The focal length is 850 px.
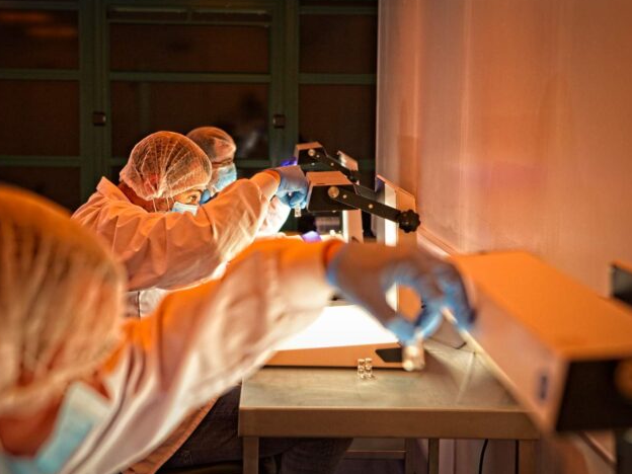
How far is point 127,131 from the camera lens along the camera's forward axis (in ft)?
15.3

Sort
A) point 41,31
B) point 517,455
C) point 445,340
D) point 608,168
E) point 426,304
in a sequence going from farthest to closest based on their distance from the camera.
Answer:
1. point 41,31
2. point 445,340
3. point 517,455
4. point 608,168
5. point 426,304

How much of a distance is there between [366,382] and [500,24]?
89 centimetres

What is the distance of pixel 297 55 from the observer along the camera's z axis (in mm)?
4590

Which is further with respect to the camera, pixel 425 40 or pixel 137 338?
pixel 425 40

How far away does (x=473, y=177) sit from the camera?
225 cm

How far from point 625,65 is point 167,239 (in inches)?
48.4

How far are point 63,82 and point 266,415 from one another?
134 inches

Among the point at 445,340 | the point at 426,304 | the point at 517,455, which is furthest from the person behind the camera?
the point at 445,340

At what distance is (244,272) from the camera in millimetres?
1007

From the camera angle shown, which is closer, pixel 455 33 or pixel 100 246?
pixel 100 246

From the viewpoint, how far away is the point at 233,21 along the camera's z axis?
4.61 meters

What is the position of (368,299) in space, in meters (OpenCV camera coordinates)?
(0.05, 0.07, 0.89)

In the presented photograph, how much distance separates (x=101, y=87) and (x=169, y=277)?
2.62m

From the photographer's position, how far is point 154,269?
216cm

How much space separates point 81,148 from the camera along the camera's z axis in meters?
4.56

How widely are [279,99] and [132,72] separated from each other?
31.8 inches

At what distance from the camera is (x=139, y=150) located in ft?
8.09

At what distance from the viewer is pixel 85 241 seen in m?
0.89

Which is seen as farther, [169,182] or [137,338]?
[169,182]

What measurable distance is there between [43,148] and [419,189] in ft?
8.11

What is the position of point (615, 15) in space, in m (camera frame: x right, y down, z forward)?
(0.47, -0.35, 1.35)

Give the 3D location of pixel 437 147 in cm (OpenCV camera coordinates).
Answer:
(38, -28, 270)
